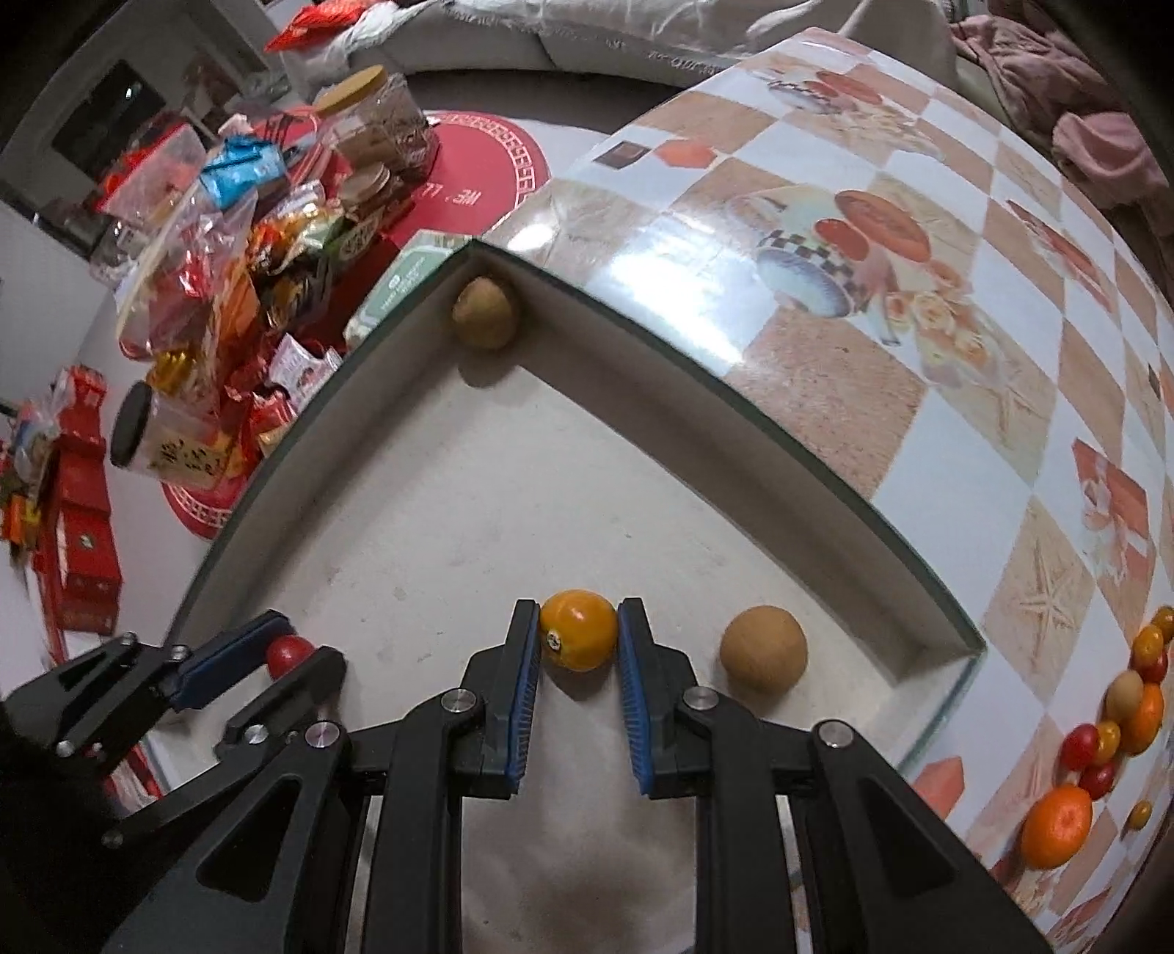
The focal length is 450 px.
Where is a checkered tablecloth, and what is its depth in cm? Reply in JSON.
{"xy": [844, 309], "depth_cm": 14.1}
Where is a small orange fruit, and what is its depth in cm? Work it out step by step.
Pixel: (578, 630)
Edge pixels: (578, 589), (578, 673)
Span in the image = 673 - 589 = 84 px
Physical span ≈ 2.2 cm
Distance = focal length * physical span / span in the image = 450 * 2.2 / 84 = 11.8 cm
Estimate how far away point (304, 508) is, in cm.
16.0
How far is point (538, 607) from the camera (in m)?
0.117
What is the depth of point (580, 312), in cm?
12.9
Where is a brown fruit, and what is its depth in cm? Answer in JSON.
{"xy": [764, 650], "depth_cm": 10.3}
